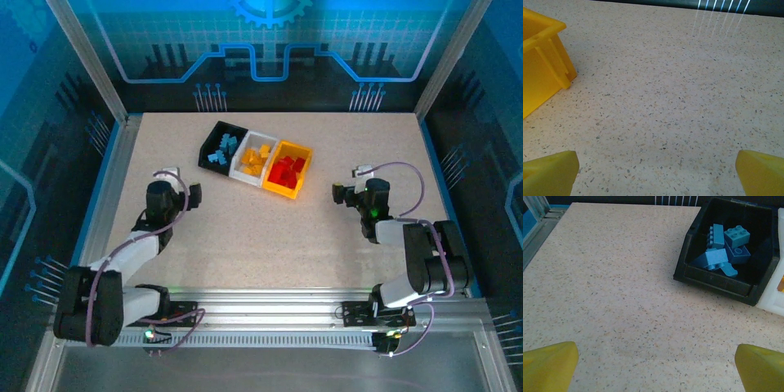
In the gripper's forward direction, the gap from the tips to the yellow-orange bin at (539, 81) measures 0.10 m.
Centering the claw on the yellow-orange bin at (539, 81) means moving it 0.13 m left and 0.01 m up.
